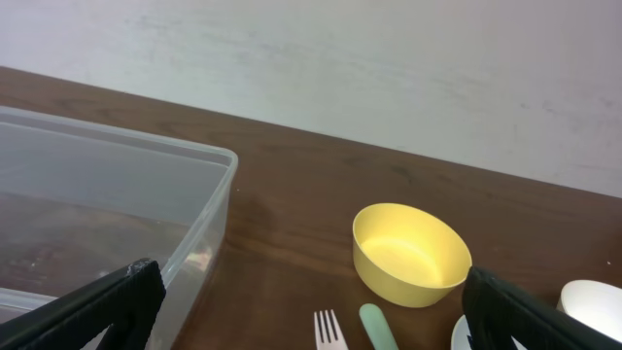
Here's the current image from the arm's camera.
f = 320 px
Query: Which is the more faraway one, point (613, 102) or point (27, 128)?
Result: The more distant is point (613, 102).
Query: What is the distance between the camera and point (223, 163)? I need it in cm.
Result: Approximately 29.9 cm.
Query: Now find how far point (27, 128) is from point (223, 163). I need it in cm.
Result: They're about 19.8 cm apart.
Query: Is point (277, 98) less than 25 cm out from the lens?
Result: no
Query: How far is point (466, 297) from point (277, 98)? I need it in cm.
Result: roughly 53.7 cm
